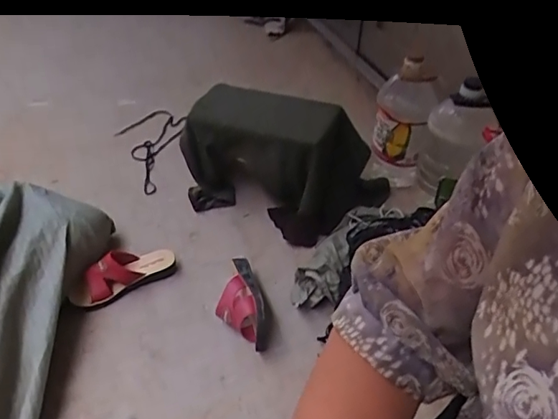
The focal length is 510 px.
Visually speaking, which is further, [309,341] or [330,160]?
[330,160]

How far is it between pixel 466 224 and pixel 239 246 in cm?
100.2

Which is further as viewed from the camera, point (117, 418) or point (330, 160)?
point (330, 160)

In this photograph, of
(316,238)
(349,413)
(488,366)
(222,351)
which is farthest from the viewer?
(316,238)

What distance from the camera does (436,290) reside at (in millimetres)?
306

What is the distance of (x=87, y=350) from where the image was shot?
1023 millimetres

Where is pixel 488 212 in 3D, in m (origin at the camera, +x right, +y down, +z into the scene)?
(0.120, 0.002, 0.294)

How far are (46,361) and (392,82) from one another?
0.99 m

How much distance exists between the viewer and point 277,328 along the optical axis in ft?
3.40

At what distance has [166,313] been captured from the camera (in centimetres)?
109.9

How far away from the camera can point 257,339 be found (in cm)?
98.5

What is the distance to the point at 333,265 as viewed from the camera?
1.09 meters

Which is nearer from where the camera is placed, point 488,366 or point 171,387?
point 488,366

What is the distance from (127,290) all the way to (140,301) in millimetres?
44

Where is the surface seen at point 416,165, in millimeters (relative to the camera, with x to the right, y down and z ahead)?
(357, -115, 1334)

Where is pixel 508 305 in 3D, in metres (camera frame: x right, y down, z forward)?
(0.111, 0.047, 0.249)

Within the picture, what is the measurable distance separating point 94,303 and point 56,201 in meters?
0.30

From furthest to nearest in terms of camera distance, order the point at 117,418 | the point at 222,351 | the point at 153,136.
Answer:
the point at 153,136 > the point at 222,351 > the point at 117,418

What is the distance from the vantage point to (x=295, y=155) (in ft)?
3.85

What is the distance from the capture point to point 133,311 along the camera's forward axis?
3.617 ft

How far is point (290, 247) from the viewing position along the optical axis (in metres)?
1.26

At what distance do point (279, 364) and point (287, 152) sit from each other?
46.8 cm

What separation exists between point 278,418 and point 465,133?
0.72 meters
